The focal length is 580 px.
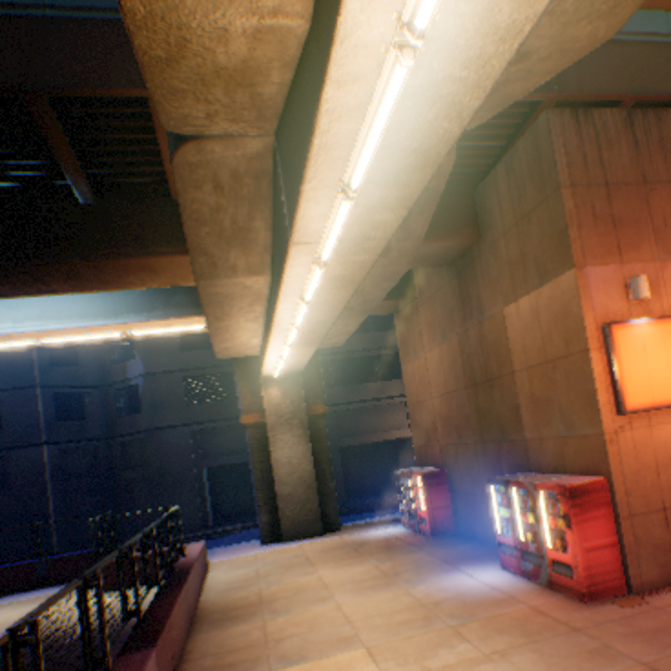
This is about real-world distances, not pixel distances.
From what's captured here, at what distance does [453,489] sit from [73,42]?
14.2 metres

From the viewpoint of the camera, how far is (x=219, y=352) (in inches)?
770

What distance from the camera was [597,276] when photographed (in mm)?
10288

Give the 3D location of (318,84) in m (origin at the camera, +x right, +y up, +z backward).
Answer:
(-0.11, 2.08, -5.18)

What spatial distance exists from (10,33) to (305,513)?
16.6m

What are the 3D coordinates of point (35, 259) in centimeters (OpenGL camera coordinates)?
(-581, 140, -1240)

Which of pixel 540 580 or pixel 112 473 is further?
pixel 112 473

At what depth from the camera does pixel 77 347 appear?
3482 centimetres

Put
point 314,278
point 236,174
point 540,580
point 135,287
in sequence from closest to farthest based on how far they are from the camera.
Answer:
point 236,174
point 314,278
point 540,580
point 135,287

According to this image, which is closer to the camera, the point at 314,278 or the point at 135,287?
the point at 314,278

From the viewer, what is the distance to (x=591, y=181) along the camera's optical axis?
10.7 metres

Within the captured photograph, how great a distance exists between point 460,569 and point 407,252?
7.31m

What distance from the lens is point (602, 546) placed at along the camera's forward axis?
31.0 ft

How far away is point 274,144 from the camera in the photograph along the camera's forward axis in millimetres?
8891

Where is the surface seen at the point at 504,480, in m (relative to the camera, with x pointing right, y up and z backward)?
(3.62, -3.12, -11.91)

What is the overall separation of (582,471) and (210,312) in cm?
900

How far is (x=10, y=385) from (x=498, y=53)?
32.7 metres

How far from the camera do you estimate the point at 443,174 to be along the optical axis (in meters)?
10.00

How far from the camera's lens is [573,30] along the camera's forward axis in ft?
18.2

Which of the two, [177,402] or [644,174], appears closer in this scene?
[644,174]

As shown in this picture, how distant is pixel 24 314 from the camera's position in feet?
57.1

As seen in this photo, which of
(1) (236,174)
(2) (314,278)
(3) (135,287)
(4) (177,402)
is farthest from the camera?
(4) (177,402)

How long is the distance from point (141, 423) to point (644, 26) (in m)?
29.2
